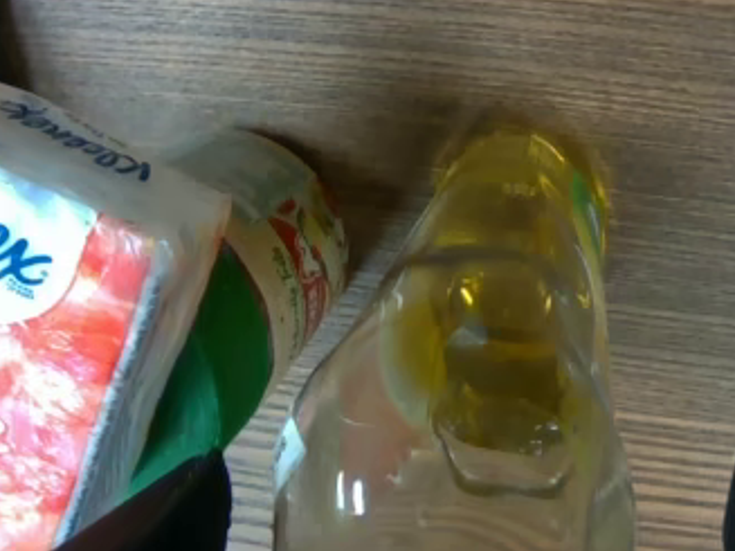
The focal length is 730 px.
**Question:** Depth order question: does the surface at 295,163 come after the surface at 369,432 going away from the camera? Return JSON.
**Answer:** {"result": true}

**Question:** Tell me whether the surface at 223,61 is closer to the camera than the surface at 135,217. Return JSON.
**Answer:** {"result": false}

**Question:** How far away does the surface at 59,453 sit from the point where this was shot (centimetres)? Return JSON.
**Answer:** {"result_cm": 12.4}

